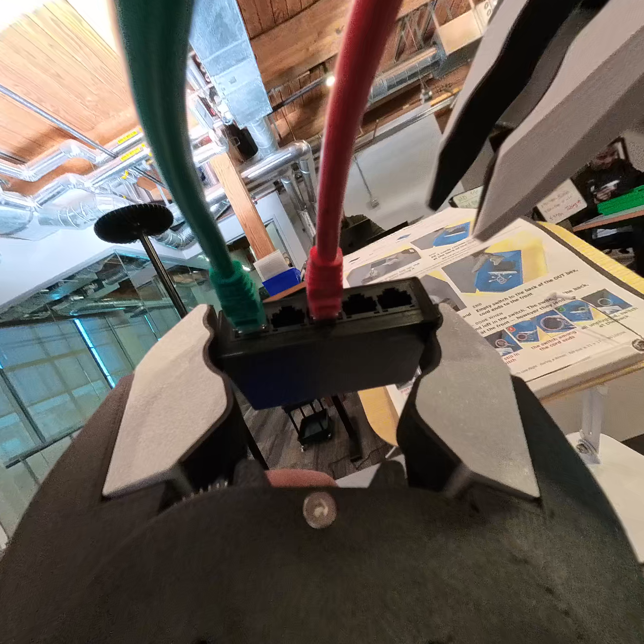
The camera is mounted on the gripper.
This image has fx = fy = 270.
In terms of depth, which comes first from the camera: pixel (355, 162) or the black switch at (320, 352)?
The black switch at (320, 352)
Pixel (580, 416) closer than 40 in to the lens? (Y/N)
Y
What distance separates pixel (465, 117) from the camera?
4.1 in
Looking at this photo, what's the depth of pixel (216, 411)?
2.8 in
